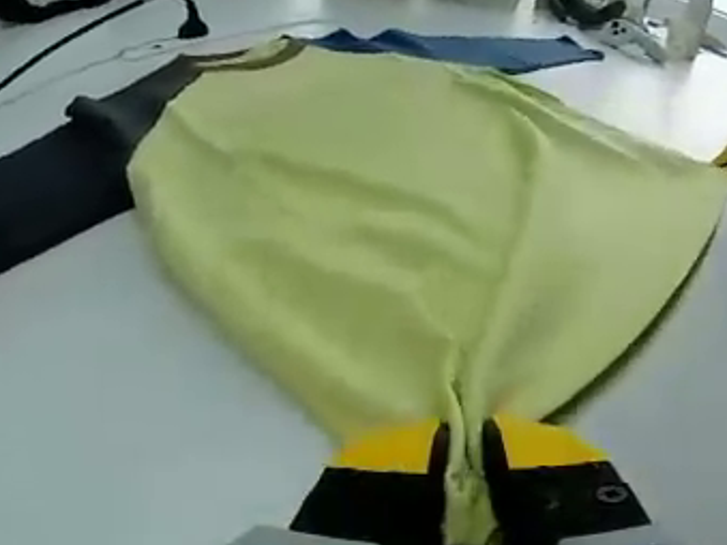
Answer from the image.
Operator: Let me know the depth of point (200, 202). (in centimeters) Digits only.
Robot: 19.7
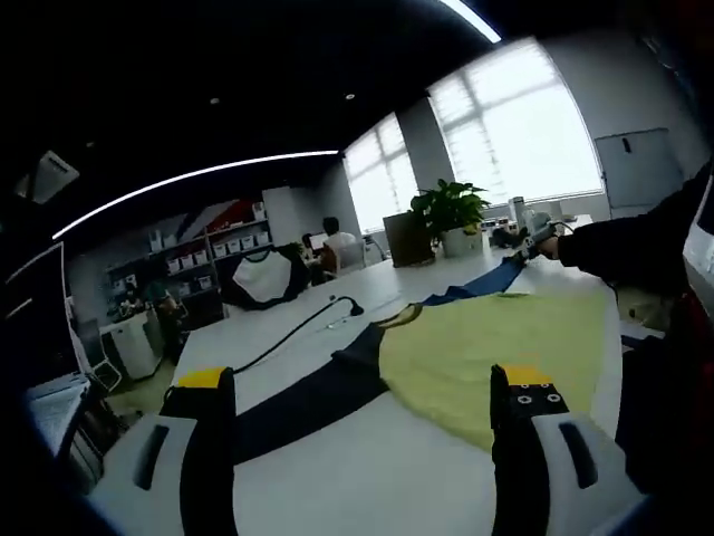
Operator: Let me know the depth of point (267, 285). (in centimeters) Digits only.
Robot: 106.4
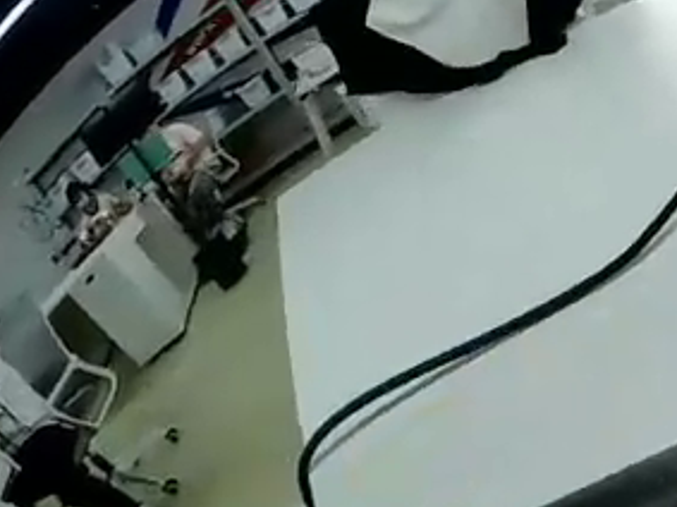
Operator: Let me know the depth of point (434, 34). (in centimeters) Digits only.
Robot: 81.5
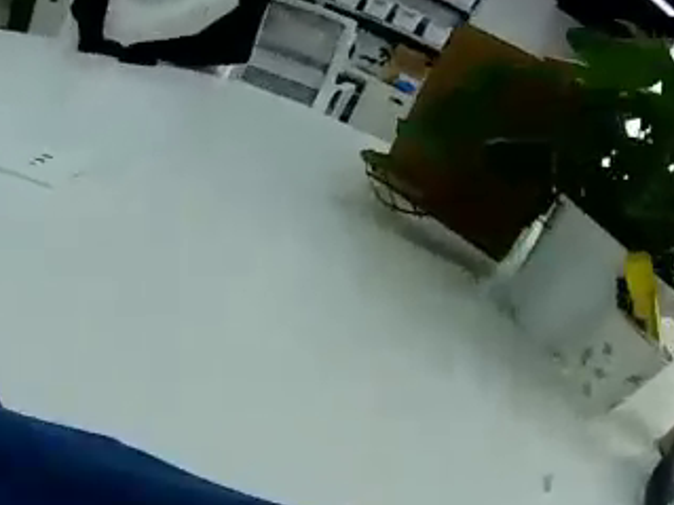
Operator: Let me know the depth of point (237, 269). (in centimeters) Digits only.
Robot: 29.0
